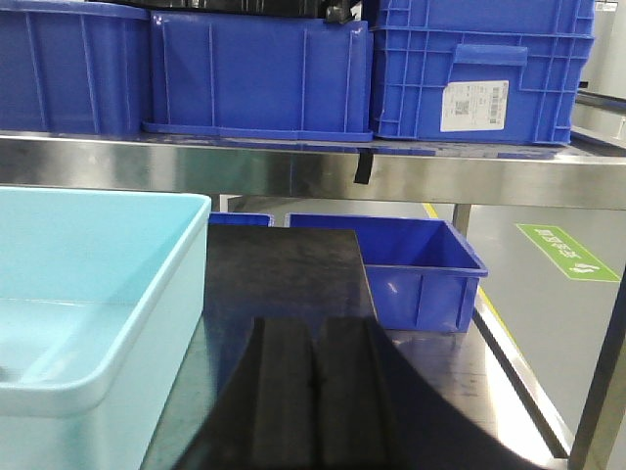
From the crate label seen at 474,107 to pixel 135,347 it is sixty-seven centimetres.
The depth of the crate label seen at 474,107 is seventy-six centimetres.
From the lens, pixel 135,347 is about twenty-four centimetres away.
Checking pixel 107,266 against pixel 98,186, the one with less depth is pixel 107,266.
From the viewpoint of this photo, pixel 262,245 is fifty-eight centimetres away.
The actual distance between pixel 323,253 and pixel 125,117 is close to thirty-three centimetres.
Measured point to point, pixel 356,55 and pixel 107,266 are fifty centimetres apart.
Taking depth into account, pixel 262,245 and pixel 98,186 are twenty-three centimetres apart.
